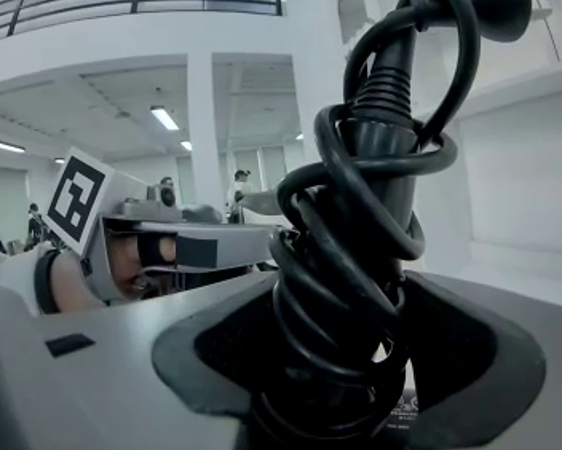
3D dist pixel (240,75) to pixel (459,176):
235.2 cm.
depth difference (pixel (459,176) farther than pixel (553,241)):
19.6 cm.
distance from pixel (162,238) to pixel (553,241):
78.2 cm.
pixel (198,23) z distance from camera:
158.7 cm.
camera-to-pixel (240,75) distance:
221.2 cm.
depth to pixel (275,40):
171.7 cm.
which nearer pixel (162,238) or pixel (361,23):
Pixel (162,238).
